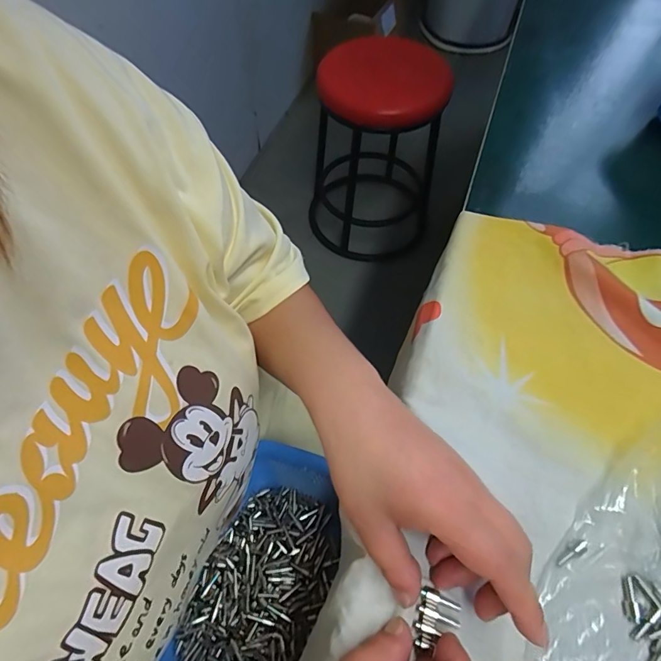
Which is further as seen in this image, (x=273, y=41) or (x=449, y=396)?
(x=273, y=41)

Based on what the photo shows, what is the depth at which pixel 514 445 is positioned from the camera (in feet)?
0.949

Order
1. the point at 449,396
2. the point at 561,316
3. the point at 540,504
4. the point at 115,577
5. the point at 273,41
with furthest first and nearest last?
the point at 273,41, the point at 561,316, the point at 449,396, the point at 540,504, the point at 115,577

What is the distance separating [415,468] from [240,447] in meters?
0.120

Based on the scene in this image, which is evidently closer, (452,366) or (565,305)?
(452,366)

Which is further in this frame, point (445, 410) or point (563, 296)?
point (563, 296)

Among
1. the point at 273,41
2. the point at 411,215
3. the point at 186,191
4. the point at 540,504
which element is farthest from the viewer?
the point at 273,41

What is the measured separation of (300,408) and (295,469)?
8.0cm

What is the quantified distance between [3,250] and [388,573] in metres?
0.236

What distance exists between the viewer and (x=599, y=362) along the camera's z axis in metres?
0.328

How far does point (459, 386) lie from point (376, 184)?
136.6 centimetres

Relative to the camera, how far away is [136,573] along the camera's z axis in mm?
217

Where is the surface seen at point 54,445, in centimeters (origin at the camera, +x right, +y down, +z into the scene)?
(-12.3, 5.1, 19.3)

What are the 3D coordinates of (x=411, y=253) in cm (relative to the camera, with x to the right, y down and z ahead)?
(27.8, -26.3, 148.1)

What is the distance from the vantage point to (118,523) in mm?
214

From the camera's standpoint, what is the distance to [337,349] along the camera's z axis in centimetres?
28.9

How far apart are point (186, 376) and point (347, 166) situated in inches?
47.51

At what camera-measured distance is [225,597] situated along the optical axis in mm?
377

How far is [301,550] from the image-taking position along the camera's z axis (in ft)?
1.289

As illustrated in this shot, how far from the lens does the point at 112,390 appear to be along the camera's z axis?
0.211 meters

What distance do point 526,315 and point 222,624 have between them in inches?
14.12

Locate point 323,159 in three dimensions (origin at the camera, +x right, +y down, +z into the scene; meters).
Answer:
(-0.020, -0.529, 1.340)

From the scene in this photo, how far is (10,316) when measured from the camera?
0.178m
